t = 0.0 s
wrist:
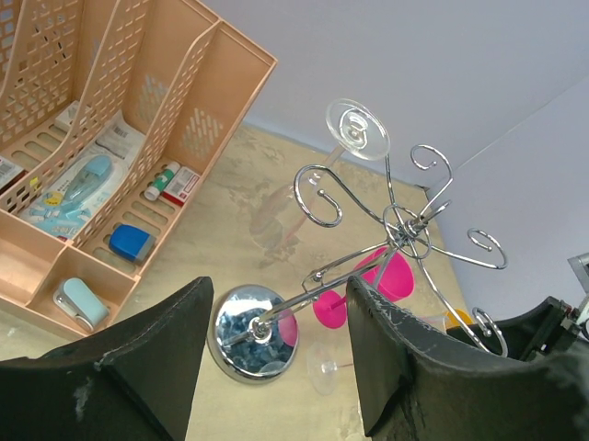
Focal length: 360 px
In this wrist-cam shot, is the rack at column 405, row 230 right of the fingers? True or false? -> true
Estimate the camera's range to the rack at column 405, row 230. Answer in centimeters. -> 31.3 cm
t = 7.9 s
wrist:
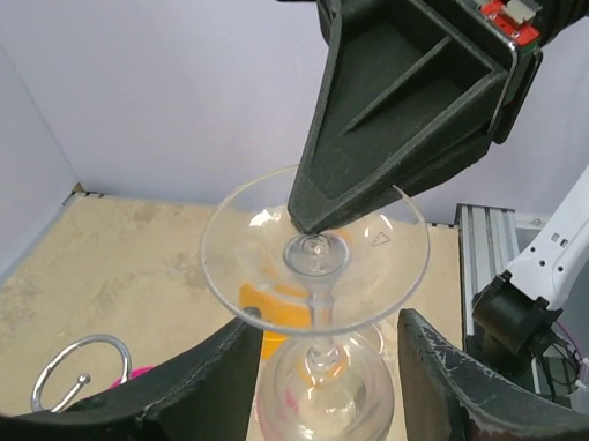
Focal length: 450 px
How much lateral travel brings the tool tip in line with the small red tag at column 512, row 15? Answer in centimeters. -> 5.8 cm right
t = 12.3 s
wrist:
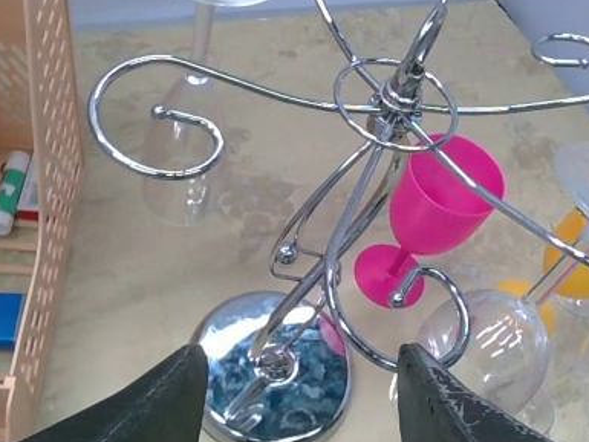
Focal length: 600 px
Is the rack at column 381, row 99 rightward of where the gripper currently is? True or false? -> true
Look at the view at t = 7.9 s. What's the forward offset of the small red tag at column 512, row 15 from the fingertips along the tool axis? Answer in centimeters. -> 6.4 cm
